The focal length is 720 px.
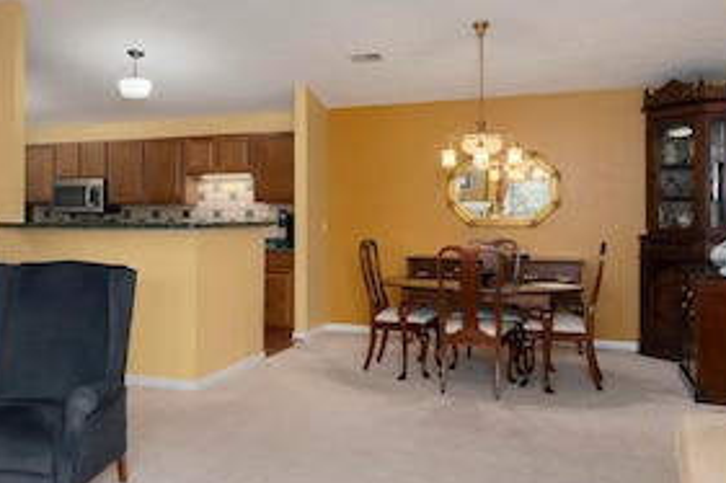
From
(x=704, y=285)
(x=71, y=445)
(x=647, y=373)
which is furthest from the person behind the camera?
(x=647, y=373)

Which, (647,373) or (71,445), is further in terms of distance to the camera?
(647,373)

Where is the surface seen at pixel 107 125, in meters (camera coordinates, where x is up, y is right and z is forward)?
(1.33, -2.94, 7.79)

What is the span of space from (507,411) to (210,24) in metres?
3.49

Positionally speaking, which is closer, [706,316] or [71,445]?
[71,445]

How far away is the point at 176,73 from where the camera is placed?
6451mm

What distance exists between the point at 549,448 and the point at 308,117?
161 inches

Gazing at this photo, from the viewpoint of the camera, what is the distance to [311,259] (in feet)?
23.7

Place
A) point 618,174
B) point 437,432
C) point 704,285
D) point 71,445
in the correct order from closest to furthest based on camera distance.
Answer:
point 71,445 → point 437,432 → point 704,285 → point 618,174

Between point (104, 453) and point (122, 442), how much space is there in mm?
194

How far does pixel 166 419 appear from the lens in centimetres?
411

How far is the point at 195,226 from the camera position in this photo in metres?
4.72

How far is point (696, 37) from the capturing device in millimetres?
6020

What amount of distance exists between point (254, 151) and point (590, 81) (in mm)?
3208

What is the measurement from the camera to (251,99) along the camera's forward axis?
717 centimetres

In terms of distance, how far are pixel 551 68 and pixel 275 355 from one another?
345 cm

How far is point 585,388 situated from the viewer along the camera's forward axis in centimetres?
544

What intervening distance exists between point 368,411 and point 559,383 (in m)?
1.71

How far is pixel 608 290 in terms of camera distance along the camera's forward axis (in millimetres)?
7273

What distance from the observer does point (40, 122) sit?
7817 millimetres

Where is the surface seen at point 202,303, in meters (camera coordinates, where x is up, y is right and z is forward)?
(-0.42, -1.12, 4.85)

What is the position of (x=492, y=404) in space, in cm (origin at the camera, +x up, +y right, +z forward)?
(-101, 75, 487)
